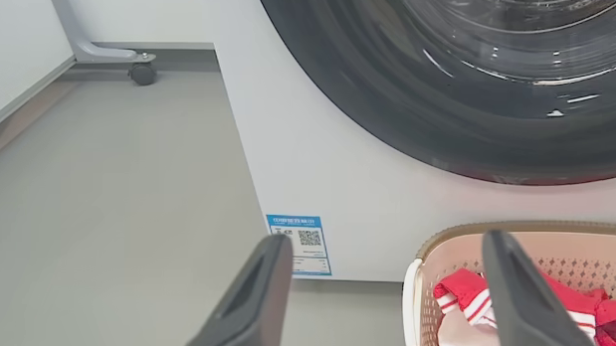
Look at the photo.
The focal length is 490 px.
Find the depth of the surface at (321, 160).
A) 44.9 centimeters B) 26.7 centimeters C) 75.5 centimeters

A) 44.9 centimeters

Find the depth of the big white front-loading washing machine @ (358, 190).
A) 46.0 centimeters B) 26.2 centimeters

A) 46.0 centimeters

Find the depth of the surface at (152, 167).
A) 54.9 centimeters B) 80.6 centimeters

B) 80.6 centimeters

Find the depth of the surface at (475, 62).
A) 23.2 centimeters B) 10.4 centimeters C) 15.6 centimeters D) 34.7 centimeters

D) 34.7 centimeters

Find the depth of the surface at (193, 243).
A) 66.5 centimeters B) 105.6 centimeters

A) 66.5 centimeters

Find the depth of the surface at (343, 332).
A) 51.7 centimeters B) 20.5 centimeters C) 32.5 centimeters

A) 51.7 centimeters

